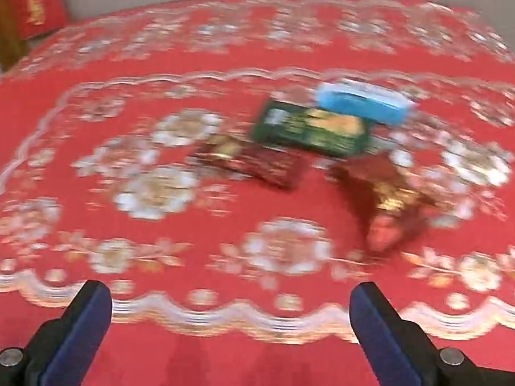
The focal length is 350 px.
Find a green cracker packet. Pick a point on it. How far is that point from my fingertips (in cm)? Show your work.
Where the fingertips would meet: pixel (230, 286), depth ≈ 12.9 cm
Green cracker packet: pixel (283, 123), depth ≈ 27.3 cm
Ahead = object depth - fingertip depth = 27.3 - 12.9 = 14.4 cm
Right of the fingertips ≈ 4.3 cm
Down from the fingertips ≈ -9.0 cm
Total distance = √(ahead² + right² + down²) = √(14.4² + 4.3² + (-9.0)²) = 17.5 cm
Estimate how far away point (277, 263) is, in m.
0.201
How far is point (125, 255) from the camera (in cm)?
21.9
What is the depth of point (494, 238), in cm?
18.3
